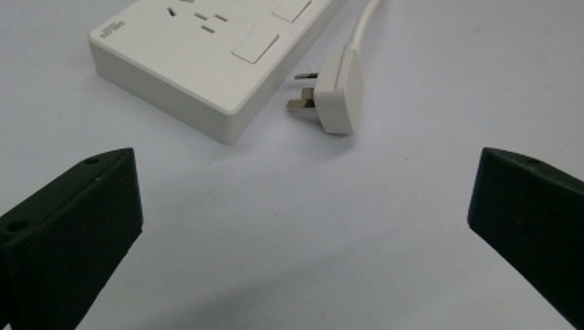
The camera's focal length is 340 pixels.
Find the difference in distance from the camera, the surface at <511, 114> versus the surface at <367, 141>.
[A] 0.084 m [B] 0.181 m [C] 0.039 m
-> [C]
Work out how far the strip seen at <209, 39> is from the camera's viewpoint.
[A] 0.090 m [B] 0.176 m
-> [B]
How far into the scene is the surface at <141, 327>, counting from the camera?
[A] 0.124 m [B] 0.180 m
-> [A]
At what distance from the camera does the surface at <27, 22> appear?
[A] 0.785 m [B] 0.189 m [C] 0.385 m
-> [B]
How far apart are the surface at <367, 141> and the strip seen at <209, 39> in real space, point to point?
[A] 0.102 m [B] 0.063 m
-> [A]
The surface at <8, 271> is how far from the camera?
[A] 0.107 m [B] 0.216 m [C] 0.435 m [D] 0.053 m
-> [D]
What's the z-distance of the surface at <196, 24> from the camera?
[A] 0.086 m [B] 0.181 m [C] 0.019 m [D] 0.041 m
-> [B]
